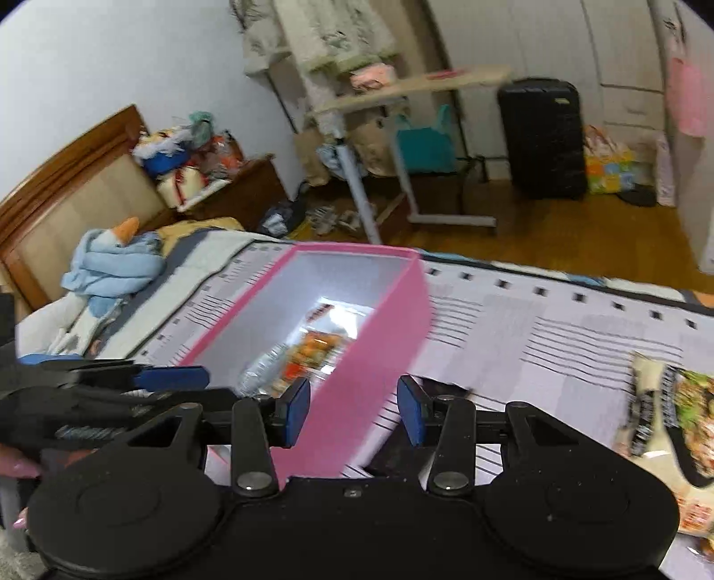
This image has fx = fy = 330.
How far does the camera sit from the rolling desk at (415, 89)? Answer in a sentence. I'd estimate 71.2 centimeters.
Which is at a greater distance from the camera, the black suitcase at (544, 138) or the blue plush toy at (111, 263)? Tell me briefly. Farther: the black suitcase
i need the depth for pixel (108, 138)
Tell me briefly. Somewhere near 100.7 centimeters.
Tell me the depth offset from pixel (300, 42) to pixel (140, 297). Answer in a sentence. Depth difference is -14.5 centimeters.
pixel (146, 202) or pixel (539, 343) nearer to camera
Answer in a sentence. Pixel (539, 343) is closer.
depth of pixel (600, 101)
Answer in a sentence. I'd estimate 94.8 centimeters.
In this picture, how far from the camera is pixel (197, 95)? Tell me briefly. Somewhere near 128.1 centimeters.
